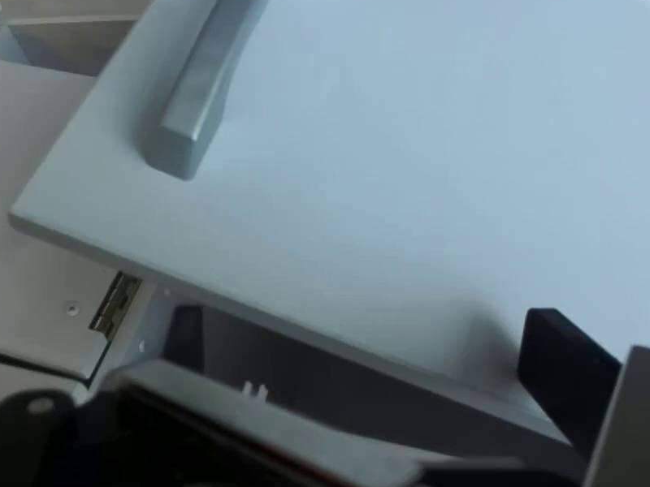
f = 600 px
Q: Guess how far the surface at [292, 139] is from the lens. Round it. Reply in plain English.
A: From the viewpoint of this photo, the surface at [292, 139] is 0.19 m away.
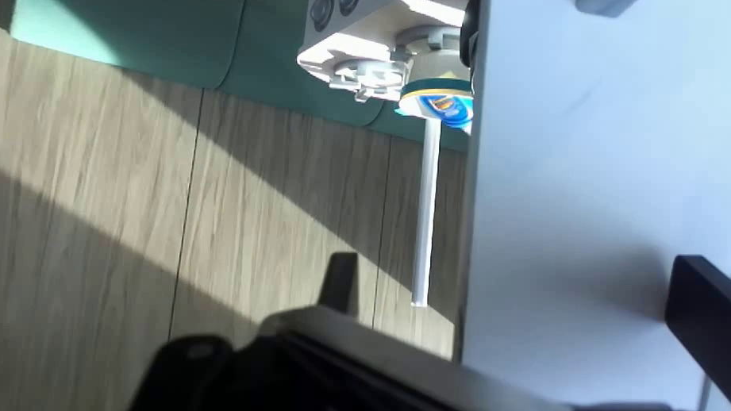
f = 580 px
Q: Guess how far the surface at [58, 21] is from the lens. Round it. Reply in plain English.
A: From the viewpoint of this photo, the surface at [58, 21] is 1.87 m away.
